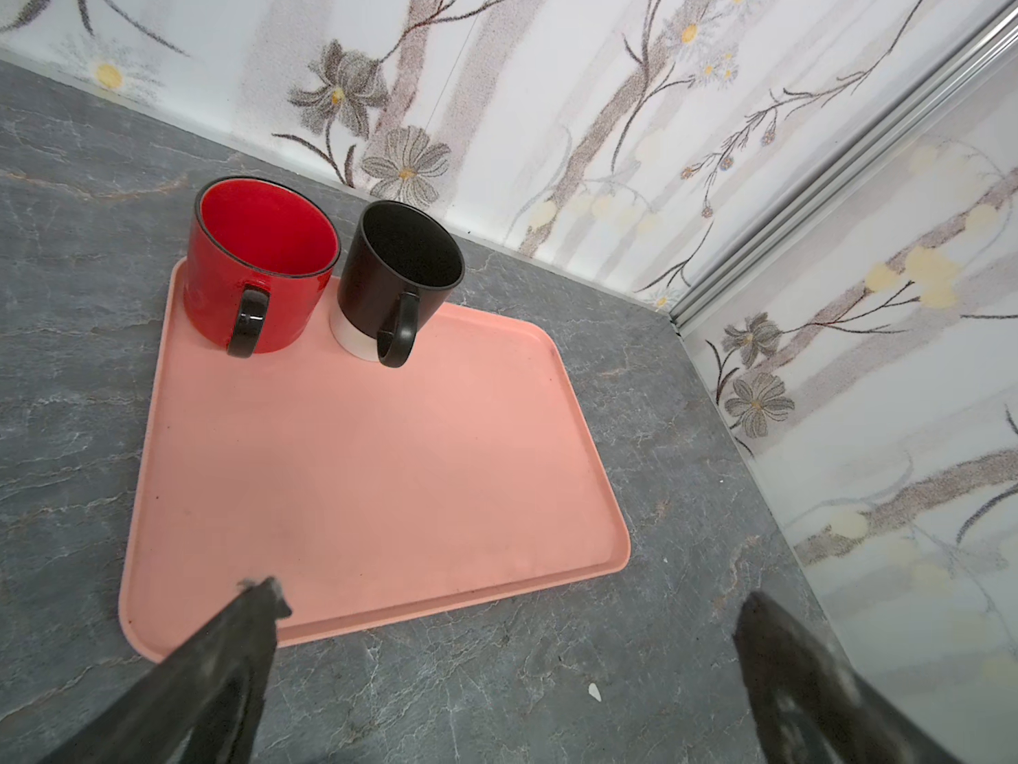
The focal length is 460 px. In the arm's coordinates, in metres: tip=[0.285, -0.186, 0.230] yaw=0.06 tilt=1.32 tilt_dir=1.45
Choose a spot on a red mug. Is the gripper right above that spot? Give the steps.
Red mug: at (264, 241)
Spot straight below the gripper: (243, 754)
Gap right in the image ≈ -0.098 m, after correcting for the viewing angle (in raw pixels, the point is right of the landing spot)
Gap up in the image ≈ 0.274 m
Image right, in the arm's axes = (cos(yaw), sin(yaw)) = (cos(0.06), sin(0.06)) = (0.998, 0.060)
Image up, in the arm's axes = (-sin(yaw), cos(yaw)) = (-0.060, 0.998)
Move = gap right · image right + gap up · image up = -0.098 · (0.998, 0.060) + 0.274 · (-0.060, 0.998) = (-0.114, 0.268) m
Target = tip + move = (0.285, -0.186) + (-0.114, 0.268) = (0.171, 0.082) m
Length of the move = √((-0.114)² + 0.268²) = 0.291 m
Lined up (within 0.02 m)? 0.291 ≥ 0.02, so no
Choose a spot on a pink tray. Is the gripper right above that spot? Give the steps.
Pink tray: at (411, 490)
Spot straight below the gripper: (243, 754)
Gap right in the image ≈ 0.065 m
Gap up in the image ≈ 0.148 m
Image right, in the arm's axes = (cos(yaw), sin(yaw)) = (cos(0.06), sin(0.06)) = (0.998, 0.060)
Image up, in the arm's axes = (-sin(yaw), cos(yaw)) = (-0.060, 0.998)
Move = gap right · image right + gap up · image up = 0.065 · (0.998, 0.060) + 0.148 · (-0.060, 0.998) = (0.056, 0.152) m
Target = tip + move = (0.285, -0.186) + (0.056, 0.152) = (0.341, -0.034) m
Length of the move = √(0.056² + 0.152²) = 0.162 m
Lined up (within 0.02 m)? 0.162 ≥ 0.02, so no
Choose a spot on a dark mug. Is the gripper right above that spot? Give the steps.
Dark mug: at (374, 304)
Spot straight below the gripper: (243, 754)
Gap right in the image ≈ -0.011 m, after correcting for the viewing angle (in raw pixels, the point is right of the landing spot)
Gap up in the image ≈ 0.238 m
Image right, in the arm's axes = (cos(yaw), sin(yaw)) = (cos(0.06), sin(0.06)) = (0.998, 0.060)
Image up, in the arm's axes = (-sin(yaw), cos(yaw)) = (-0.060, 0.998)
Move = gap right · image right + gap up · image up = -0.011 · (0.998, 0.060) + 0.238 · (-0.060, 0.998) = (-0.025, 0.237) m
Target = tip + move = (0.285, -0.186) + (-0.025, 0.237) = (0.260, 0.051) m
Length of the move = √((-0.025)² + 0.237²) = 0.238 m
Lined up (within 0.02 m)? 0.238 ≥ 0.02, so no
